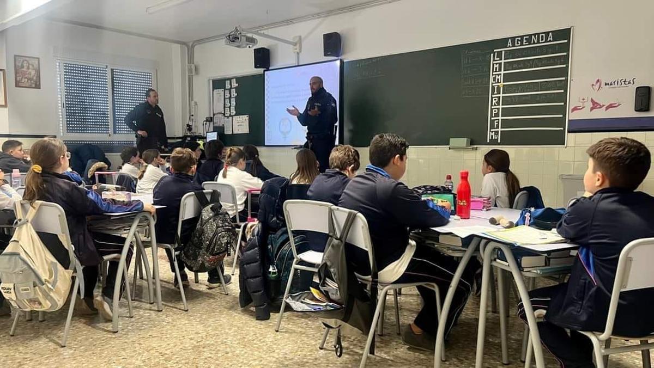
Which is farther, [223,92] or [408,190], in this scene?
[223,92]

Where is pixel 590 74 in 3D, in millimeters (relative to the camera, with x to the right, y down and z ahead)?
(2525, -1052, 4508)

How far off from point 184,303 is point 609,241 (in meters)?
2.62

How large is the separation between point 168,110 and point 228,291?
5.69 meters

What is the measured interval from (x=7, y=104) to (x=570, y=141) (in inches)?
285

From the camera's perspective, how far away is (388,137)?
2.47 m

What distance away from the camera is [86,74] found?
7.49 m

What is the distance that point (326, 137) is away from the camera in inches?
247

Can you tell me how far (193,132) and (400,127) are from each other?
424 cm

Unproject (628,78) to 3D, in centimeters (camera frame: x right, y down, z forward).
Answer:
(275, -97, 429)

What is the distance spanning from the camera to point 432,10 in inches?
217

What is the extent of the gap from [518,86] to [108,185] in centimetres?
411

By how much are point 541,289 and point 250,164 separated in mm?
3757

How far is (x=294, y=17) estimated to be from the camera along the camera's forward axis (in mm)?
6812

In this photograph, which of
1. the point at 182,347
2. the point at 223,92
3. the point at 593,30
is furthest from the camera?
the point at 223,92

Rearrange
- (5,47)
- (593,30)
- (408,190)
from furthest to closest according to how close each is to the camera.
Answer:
(5,47), (593,30), (408,190)

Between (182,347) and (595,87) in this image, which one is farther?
(595,87)

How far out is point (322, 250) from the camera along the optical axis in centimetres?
274

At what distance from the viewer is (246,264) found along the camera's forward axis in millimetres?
3016

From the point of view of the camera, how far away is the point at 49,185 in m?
2.64

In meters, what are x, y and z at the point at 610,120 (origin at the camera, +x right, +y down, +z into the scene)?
(2.66, -0.60, 4.41)

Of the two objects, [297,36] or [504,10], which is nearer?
[504,10]

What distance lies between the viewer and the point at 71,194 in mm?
2648
